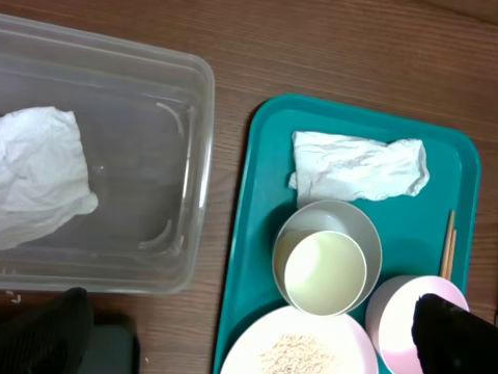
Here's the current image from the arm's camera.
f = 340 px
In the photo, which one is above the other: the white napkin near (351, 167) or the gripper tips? the white napkin near (351, 167)
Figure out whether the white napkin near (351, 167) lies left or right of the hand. right
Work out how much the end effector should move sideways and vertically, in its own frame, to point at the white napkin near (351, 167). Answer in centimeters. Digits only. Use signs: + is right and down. 11.0, 7.7
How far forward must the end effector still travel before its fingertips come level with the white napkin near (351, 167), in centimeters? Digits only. 28.6
